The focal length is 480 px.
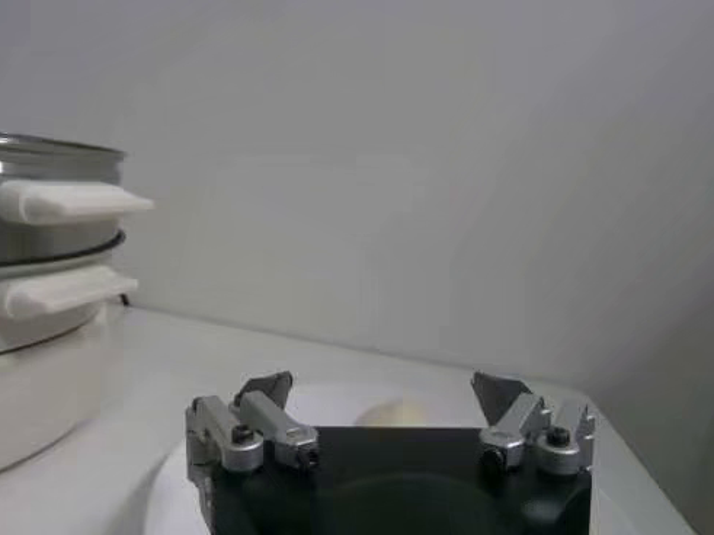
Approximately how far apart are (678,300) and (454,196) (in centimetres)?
28.4

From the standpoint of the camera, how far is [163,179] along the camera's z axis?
0.64 meters

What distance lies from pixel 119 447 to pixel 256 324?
0.945 feet

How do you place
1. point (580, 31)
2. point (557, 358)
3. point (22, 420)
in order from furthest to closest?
point (557, 358), point (580, 31), point (22, 420)

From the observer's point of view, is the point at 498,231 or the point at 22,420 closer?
the point at 22,420

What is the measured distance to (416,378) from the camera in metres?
0.56

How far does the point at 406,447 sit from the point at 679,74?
1.777 ft

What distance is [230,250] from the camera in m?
0.63

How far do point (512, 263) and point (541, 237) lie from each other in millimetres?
45

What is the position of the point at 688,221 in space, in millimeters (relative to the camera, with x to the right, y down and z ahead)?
(369, -51, 523)

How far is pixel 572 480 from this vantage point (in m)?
0.14

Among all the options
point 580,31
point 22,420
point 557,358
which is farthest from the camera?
point 557,358

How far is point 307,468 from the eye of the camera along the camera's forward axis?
14.0 cm

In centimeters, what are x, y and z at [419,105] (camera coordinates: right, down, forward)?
(7.3, -18.9, 55.4)

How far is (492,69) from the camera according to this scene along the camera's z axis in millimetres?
531

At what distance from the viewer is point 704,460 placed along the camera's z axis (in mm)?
572

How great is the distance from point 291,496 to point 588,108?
1.747 ft

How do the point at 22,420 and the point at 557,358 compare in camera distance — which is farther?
the point at 557,358

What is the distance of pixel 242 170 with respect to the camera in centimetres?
62.5

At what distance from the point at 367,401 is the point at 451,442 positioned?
0.30 metres

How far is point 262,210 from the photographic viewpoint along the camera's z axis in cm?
61.9

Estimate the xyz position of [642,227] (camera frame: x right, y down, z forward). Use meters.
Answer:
(0.323, -0.045, 0.533)
